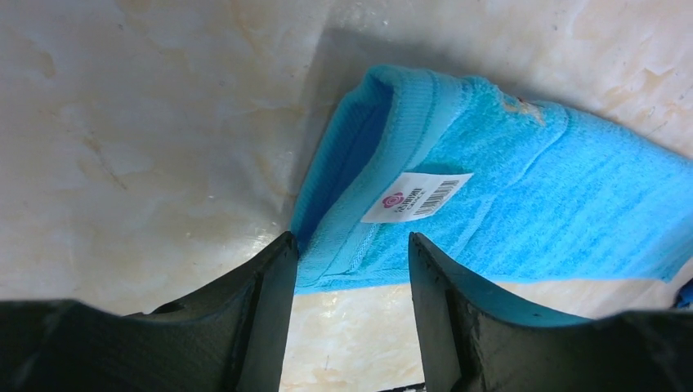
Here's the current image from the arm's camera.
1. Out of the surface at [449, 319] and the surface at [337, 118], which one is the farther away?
the surface at [337, 118]
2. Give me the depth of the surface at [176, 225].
13.3 cm
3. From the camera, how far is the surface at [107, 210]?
11.9 cm
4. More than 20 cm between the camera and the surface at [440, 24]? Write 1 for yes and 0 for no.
0
